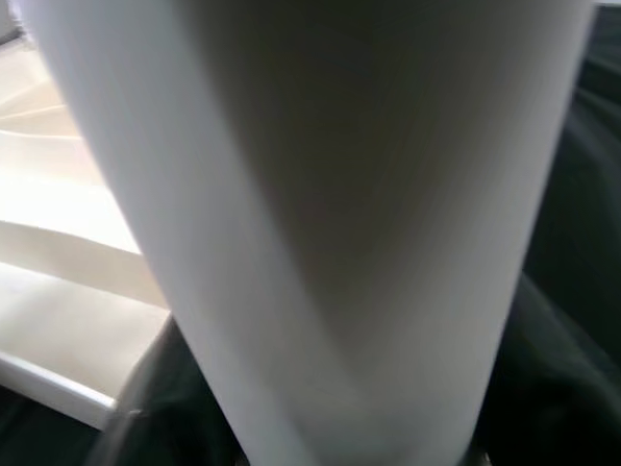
Estimate the distance that separates the leg at (337, 195) and the spot at pixel (522, 66). No need to be exact.
1 in
what is distance of the leg at (337, 195) to the camera
No need to be exact.
2 in
Say the depth of the spot at pixel (284, 138). No need to be exact.
2 in
At what distance from the camera does the spot at pixel (506, 174) appear? No need to be exact.
2 in
What's the distance from my viewpoint to the spot at pixel (354, 182)? No need to be exact.
2 in
